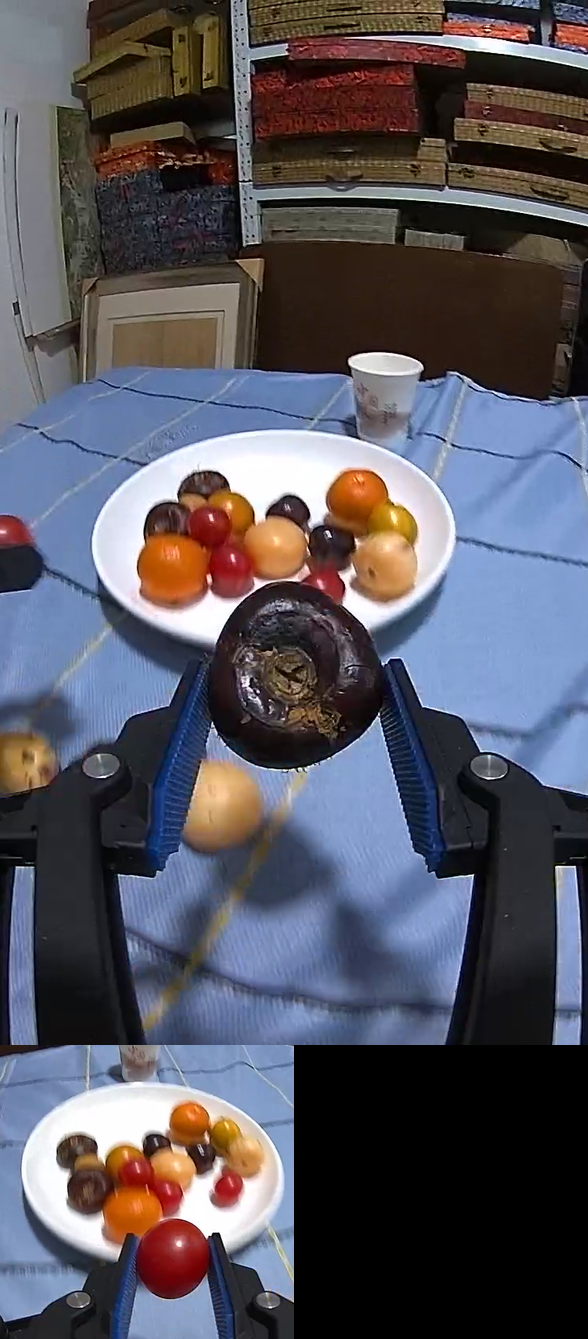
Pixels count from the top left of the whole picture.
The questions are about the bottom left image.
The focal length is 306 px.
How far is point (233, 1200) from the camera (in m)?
0.273
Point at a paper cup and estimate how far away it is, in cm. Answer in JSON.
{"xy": [140, 1050], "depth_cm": 41.1}
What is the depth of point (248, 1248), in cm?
26.1
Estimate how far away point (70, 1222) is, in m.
0.244
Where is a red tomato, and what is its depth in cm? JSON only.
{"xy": [172, 1256], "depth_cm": 10.2}
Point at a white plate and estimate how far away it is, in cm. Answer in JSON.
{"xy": [57, 1139], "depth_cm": 31.4}
